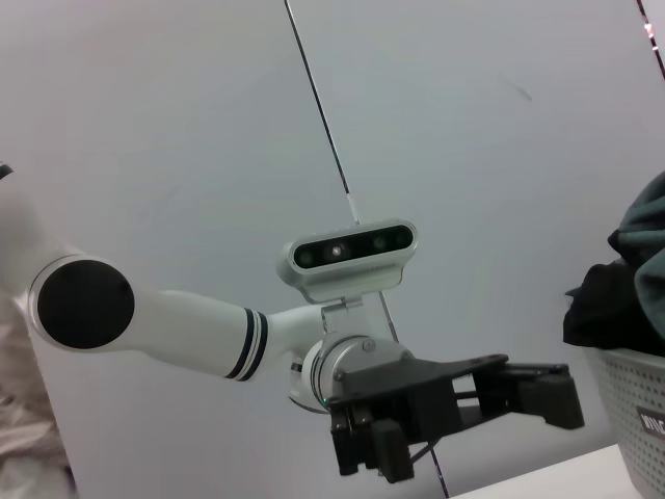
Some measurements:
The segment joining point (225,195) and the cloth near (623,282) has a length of 432 mm.
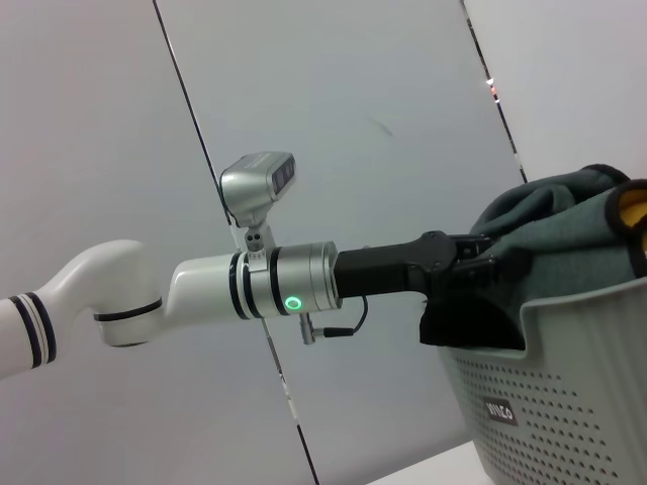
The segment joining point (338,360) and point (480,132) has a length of 360 mm.
